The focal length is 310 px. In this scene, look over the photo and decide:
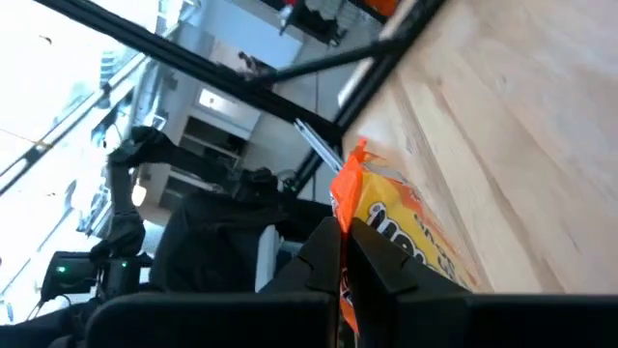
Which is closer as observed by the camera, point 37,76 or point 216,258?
point 216,258

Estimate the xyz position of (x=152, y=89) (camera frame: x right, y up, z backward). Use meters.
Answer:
(-2.247, 1.233, -4.407)

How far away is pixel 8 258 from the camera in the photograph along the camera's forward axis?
295.1 cm

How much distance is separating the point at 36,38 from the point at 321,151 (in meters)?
3.53

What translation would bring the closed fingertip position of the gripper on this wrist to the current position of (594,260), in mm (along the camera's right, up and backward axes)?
(176, -37, -94)

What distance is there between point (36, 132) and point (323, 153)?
144.94 inches

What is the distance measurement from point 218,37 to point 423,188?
4.75 m

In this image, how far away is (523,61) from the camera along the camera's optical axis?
31.7 centimetres

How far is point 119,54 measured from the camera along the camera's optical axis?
3.78 metres

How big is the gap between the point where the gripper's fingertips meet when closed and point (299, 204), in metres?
0.75

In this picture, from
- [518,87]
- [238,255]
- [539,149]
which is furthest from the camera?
[238,255]

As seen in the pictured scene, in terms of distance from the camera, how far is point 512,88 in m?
0.32

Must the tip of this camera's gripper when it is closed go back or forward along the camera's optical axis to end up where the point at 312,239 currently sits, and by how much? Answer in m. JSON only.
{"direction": "back", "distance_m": 0.024}

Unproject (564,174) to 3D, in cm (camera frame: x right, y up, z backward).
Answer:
(19.7, 0.1, -24.0)

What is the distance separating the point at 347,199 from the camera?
0.10 m

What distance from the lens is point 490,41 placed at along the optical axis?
37.5 cm

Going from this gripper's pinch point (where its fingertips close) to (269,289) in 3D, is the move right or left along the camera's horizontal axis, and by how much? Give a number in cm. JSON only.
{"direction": "left", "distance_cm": 1.8}

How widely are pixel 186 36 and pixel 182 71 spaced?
14.706 feet

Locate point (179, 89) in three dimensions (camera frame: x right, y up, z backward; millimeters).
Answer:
(-1888, 1249, -4473)

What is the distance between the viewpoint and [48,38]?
9.638 feet

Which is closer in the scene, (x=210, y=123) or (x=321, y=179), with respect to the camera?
(x=321, y=179)

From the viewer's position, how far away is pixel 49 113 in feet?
10.35

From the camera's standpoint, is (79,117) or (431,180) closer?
(431,180)

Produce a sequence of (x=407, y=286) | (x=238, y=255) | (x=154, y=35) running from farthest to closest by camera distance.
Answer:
(x=238, y=255) > (x=154, y=35) > (x=407, y=286)

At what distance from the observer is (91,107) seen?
337.7 centimetres

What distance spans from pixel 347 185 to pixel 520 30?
1.159 ft

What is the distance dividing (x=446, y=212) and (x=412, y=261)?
0.29 m
